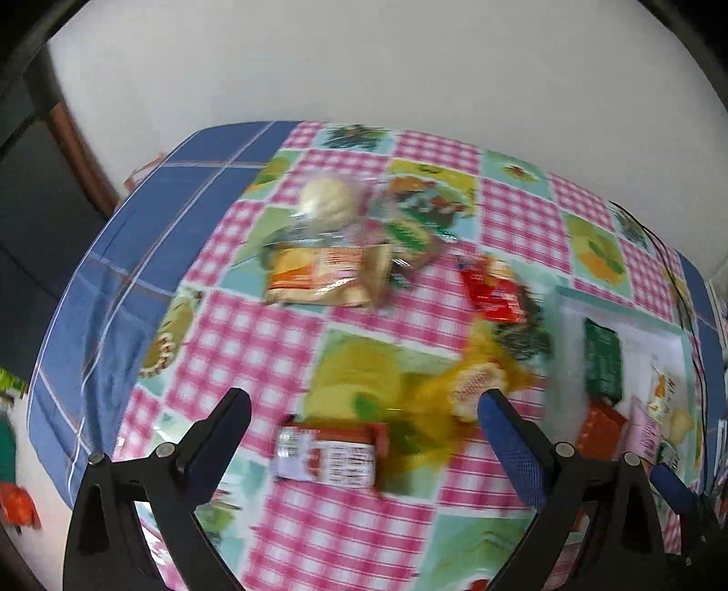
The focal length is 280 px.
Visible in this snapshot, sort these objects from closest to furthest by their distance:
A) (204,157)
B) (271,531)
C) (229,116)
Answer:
(271,531) < (204,157) < (229,116)

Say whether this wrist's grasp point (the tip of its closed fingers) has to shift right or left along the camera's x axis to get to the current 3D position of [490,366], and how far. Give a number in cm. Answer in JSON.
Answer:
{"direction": "right", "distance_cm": 8.1}

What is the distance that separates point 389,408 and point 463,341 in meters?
0.08

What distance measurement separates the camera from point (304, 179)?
319 millimetres

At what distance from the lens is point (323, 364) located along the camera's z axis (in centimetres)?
21.7

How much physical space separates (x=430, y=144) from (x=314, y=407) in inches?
14.75

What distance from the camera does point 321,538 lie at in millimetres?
153

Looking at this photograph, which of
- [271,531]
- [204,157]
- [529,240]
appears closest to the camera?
[271,531]

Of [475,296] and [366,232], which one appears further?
[366,232]

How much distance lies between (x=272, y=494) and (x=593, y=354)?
0.30m

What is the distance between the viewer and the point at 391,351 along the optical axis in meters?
0.22

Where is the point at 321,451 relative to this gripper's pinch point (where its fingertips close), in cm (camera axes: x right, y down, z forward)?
(-2.6, 5.5, 3.4)

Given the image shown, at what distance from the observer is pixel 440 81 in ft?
0.96

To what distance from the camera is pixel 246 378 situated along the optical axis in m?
0.21

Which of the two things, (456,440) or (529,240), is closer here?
(456,440)

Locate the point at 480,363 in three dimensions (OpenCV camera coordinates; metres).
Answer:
(0.076, 0.032, 0.166)

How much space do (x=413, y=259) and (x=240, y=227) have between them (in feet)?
0.64

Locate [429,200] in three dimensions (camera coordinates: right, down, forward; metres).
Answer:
(0.076, -0.127, 0.294)

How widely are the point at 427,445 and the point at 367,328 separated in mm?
105

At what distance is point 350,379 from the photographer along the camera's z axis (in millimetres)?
212

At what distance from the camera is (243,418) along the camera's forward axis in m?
0.10

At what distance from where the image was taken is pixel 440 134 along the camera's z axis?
0.37m

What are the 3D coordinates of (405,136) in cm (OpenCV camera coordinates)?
(6.3, -26.4, 35.5)

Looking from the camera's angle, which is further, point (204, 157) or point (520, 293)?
point (204, 157)

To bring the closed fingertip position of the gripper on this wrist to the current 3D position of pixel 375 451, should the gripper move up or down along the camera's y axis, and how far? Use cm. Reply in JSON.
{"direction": "down", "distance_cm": 5.6}

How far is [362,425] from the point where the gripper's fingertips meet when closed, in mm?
80

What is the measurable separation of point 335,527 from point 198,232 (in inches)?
13.19
